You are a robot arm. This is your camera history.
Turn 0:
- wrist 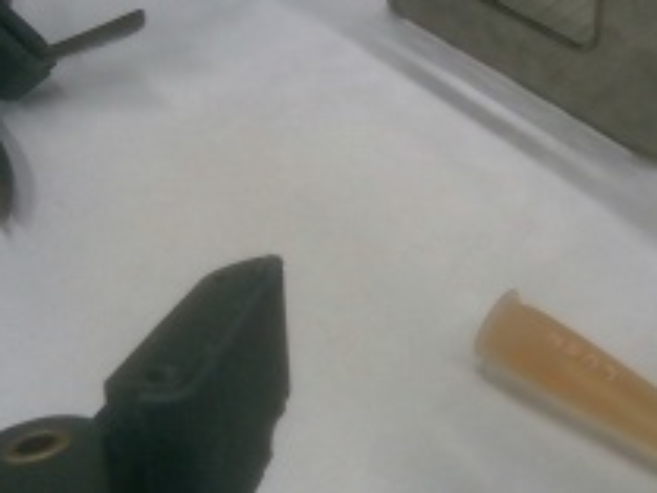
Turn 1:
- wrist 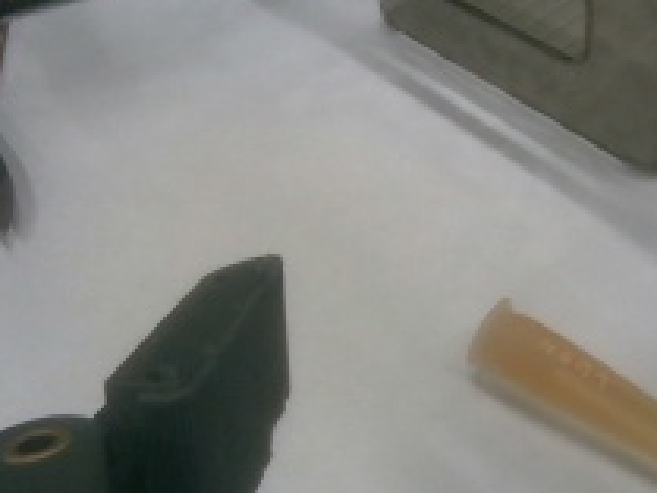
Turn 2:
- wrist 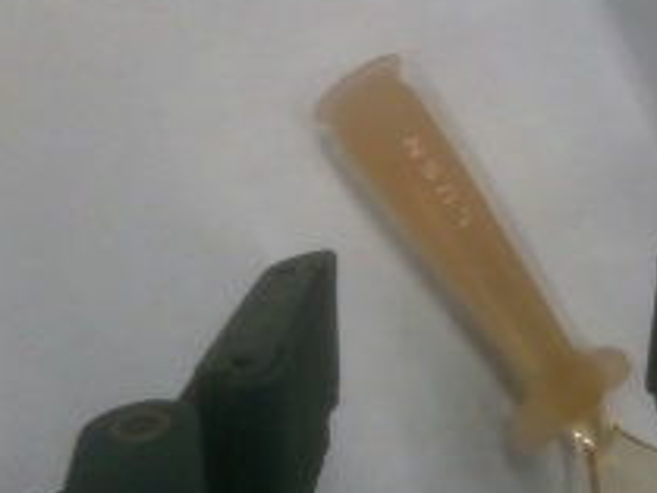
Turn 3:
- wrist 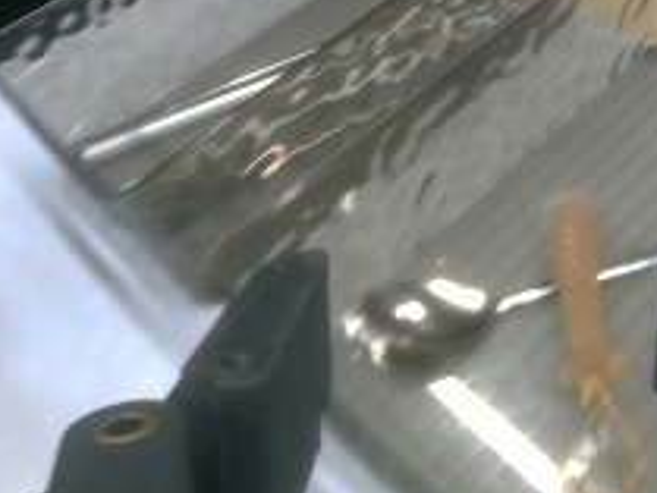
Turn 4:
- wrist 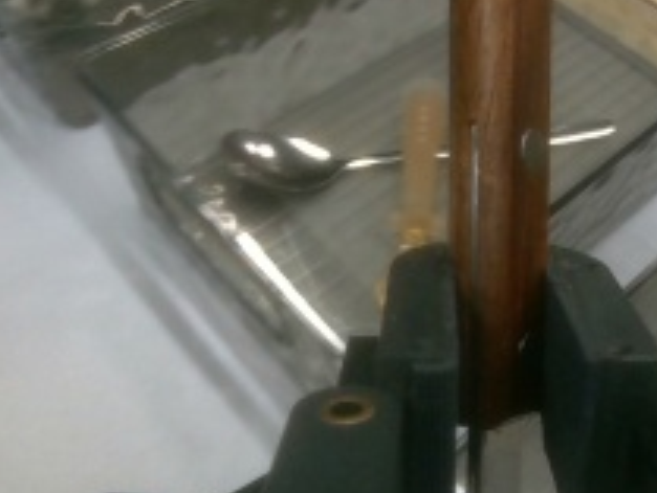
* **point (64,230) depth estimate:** 0.31 metres
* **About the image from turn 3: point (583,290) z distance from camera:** 0.25 metres
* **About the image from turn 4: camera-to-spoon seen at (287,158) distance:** 0.30 metres
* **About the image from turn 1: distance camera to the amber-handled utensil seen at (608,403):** 0.16 metres
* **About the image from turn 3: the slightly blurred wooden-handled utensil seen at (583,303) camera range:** 0.25 metres
